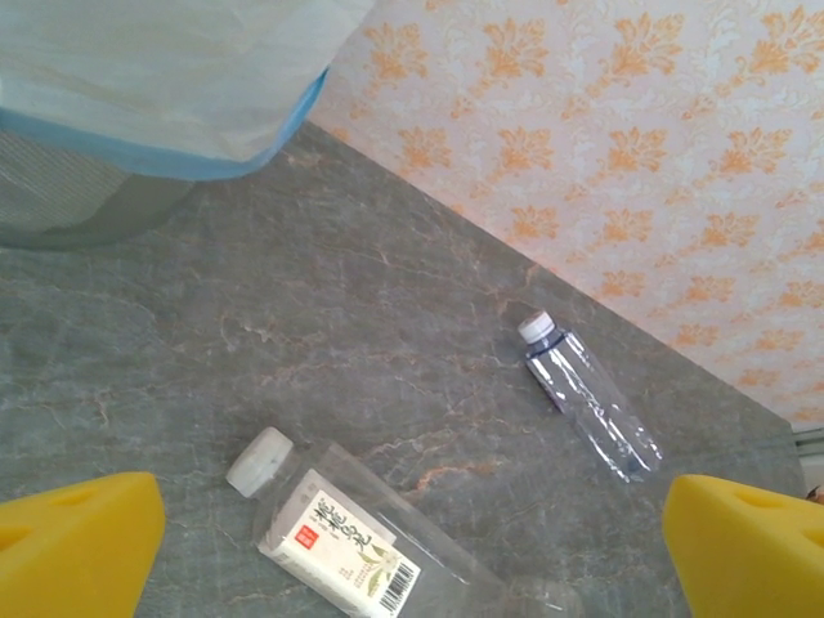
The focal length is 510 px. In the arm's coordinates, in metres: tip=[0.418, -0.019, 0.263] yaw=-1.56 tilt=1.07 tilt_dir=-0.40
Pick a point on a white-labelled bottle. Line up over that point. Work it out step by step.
White-labelled bottle: at (337, 543)
Spot straight below the gripper: (154, 549)
Offset right in the image ≈ 0.088 m
Offset up in the image ≈ 0.003 m
Image right, in the arm's axes = (cos(yaw), sin(yaw)) = (cos(-1.56), sin(-1.56)) = (0.011, -1.000)
Image up, in the arm's axes = (-sin(yaw), cos(yaw)) = (1.000, 0.011)
Move = offset right × image right + offset up × image up = 0.088 × (0.011, -1.000) + 0.003 × (1.000, 0.011) = (0.004, -0.088) m
Goal = tip + move = (0.418, -0.019) + (0.004, -0.088) = (0.422, -0.107) m
Distance to move = √(0.004² + (-0.088)²) = 0.088 m
Lined up before the move (within 0.02 m)? 0.088 ≥ 0.02, so no
